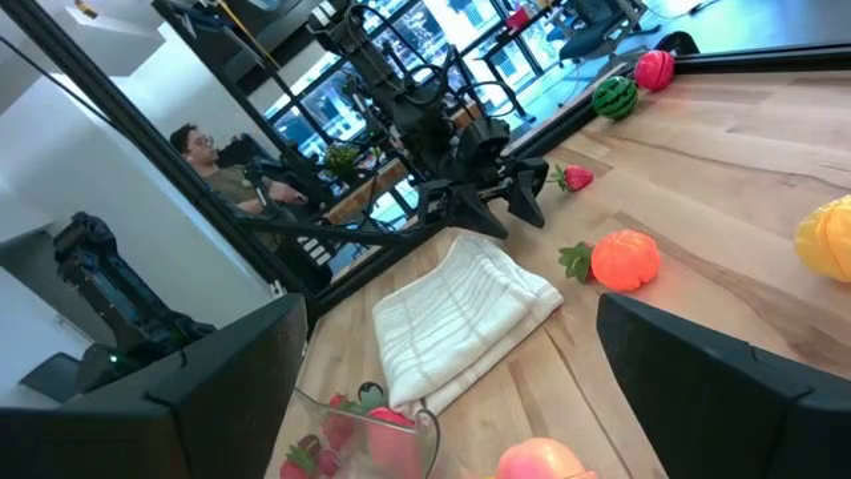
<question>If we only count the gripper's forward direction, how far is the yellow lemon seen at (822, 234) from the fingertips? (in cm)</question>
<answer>Approximately 12.7 cm</answer>
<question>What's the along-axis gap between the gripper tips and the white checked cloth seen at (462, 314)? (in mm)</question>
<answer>Approximately 291 mm</answer>
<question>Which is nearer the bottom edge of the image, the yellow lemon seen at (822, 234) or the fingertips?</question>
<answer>The fingertips</answer>
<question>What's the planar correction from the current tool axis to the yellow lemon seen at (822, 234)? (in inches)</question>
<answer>Right by 8.3 in / down by 1.0 in</answer>
